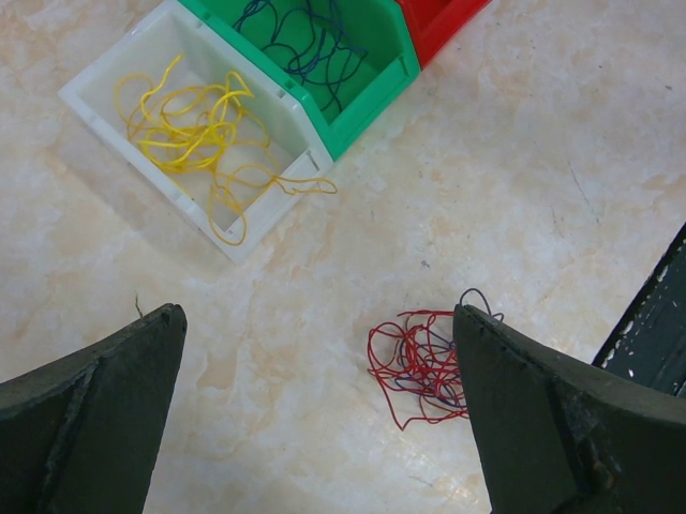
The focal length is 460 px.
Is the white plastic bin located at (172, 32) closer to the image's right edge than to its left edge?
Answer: no
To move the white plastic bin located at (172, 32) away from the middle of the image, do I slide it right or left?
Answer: left
